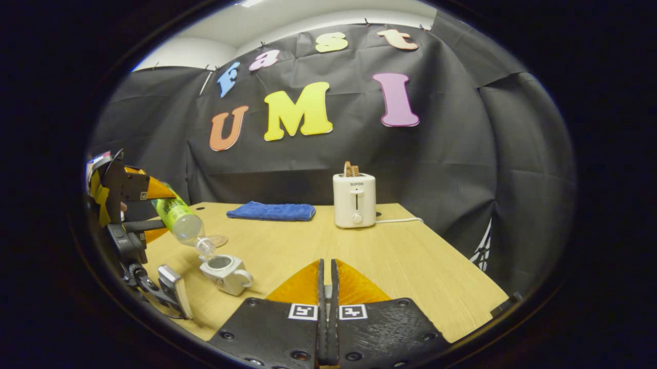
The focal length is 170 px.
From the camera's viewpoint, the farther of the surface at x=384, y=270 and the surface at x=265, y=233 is the surface at x=265, y=233.
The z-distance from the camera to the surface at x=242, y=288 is 6.9 inches.
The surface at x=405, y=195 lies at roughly 25.4 inches from the camera.
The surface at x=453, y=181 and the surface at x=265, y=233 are 28.9 inches apart.
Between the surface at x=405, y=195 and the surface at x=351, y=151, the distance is 12.2 inches.
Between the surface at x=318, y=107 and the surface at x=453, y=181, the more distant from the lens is the surface at x=318, y=107.
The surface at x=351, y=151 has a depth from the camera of 25.3 inches.
